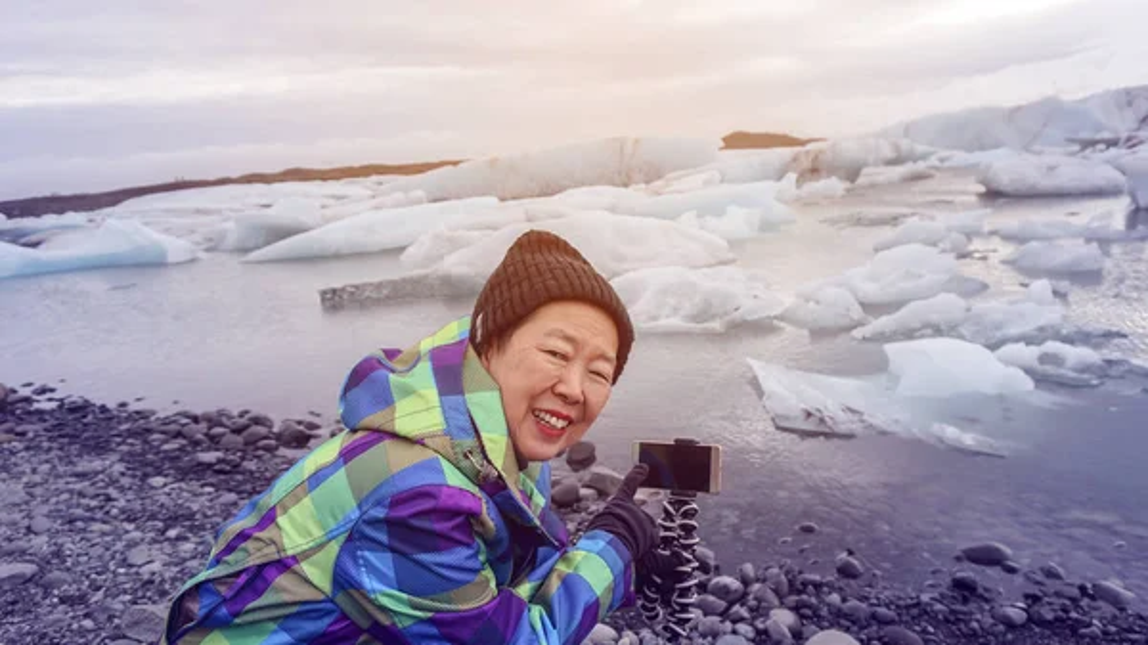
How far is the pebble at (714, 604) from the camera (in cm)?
193.9
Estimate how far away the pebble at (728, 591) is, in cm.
197.4
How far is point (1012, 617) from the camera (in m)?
1.820
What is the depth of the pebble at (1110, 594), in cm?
186.6
